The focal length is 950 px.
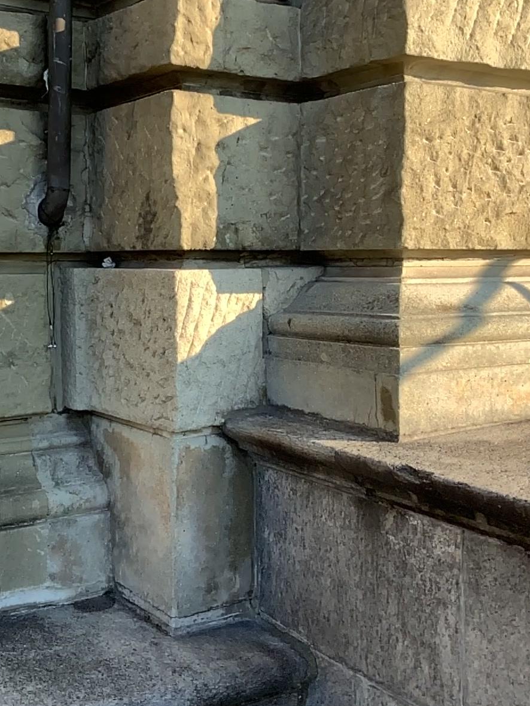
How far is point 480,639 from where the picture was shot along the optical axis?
216cm

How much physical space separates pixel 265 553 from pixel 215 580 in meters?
0.17

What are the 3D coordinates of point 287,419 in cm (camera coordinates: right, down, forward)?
(6, 18, 267)

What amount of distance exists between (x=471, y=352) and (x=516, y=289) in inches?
12.1

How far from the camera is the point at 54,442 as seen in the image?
2964mm

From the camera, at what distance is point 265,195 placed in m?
2.78

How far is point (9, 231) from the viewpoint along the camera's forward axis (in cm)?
284

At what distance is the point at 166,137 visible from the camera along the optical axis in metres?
2.58

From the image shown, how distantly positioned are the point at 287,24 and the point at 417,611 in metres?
1.68

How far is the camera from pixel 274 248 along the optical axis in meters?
2.73

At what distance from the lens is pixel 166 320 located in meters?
2.66

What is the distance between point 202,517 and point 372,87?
130 cm

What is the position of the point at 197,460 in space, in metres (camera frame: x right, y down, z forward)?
(-0.19, 0.30, 2.72)

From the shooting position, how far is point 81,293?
2956mm

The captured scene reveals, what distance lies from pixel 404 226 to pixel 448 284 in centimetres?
21

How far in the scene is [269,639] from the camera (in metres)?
2.71

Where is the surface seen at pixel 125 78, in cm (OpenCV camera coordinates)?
(-39, -78, 263)
